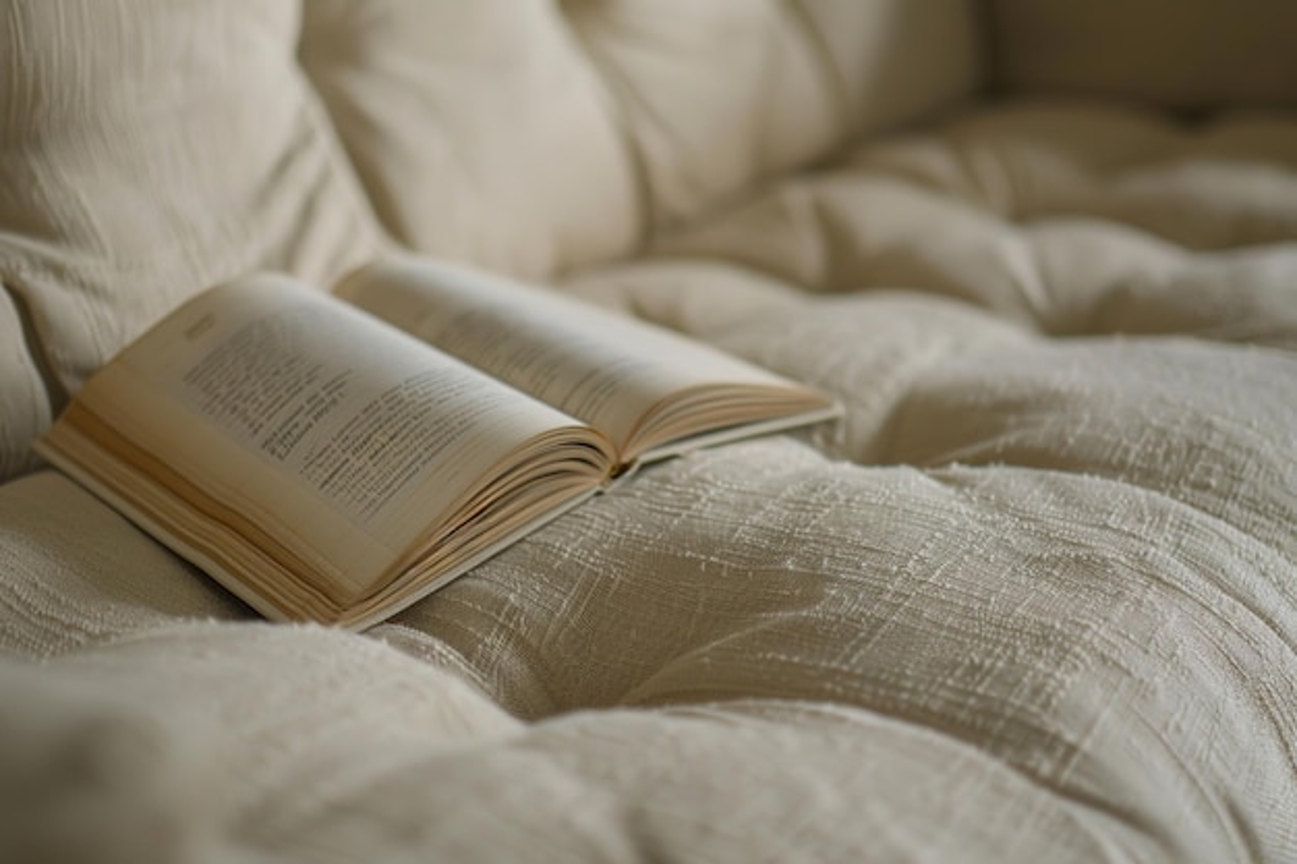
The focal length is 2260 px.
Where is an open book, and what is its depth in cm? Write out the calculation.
Position in the image: (392, 425)
Edges: (44, 456), (821, 394)
Size in the image = √((821 - 44)² + (456 - 394)²) = 779 px
Physical size ≈ 29.0 cm
Depth = focal length × physical size / size in the image = 2260 × 29.0 / 779 = 84.1 cm
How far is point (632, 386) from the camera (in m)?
0.865
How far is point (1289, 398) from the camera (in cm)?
87.1
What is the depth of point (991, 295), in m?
1.082
